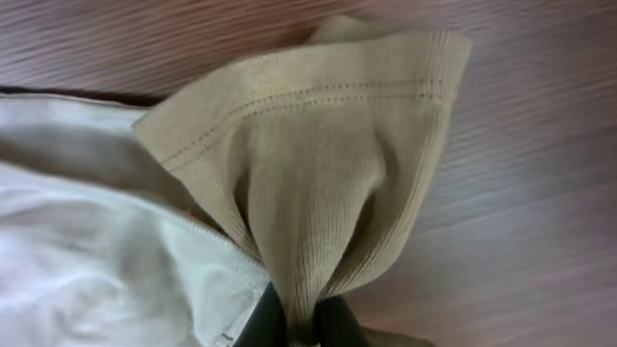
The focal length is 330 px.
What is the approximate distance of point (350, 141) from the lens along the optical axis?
11.3 centimetres

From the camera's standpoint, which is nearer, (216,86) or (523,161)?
(216,86)

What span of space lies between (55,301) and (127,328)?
30mm

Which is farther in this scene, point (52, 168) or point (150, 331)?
point (150, 331)

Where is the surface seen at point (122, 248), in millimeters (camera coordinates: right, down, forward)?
(-73, 29, 128)

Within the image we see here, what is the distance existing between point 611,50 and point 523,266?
109 millimetres

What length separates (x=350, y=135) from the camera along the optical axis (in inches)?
4.48

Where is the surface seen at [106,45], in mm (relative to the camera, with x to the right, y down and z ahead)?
(-68, -43, 110)

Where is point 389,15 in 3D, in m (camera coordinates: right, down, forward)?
(0.029, -0.057, 0.119)

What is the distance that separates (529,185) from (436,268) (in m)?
0.060

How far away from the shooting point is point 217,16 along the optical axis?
0.367 feet

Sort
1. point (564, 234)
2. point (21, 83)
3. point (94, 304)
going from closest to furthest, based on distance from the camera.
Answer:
point (21, 83) → point (94, 304) → point (564, 234)

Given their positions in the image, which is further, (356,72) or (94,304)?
(94,304)

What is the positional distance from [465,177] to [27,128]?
172 mm

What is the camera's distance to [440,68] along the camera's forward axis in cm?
11.4

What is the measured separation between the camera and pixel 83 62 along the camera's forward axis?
11.1 centimetres

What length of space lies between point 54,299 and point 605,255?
27.1 centimetres

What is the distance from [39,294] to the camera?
0.131 meters

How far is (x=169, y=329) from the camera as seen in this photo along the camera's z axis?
14.5 cm

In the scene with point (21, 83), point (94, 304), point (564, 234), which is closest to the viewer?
point (21, 83)

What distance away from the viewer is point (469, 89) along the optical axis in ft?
0.440

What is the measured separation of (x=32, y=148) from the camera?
0.113 m

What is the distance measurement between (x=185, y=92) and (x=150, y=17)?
0.087 feet
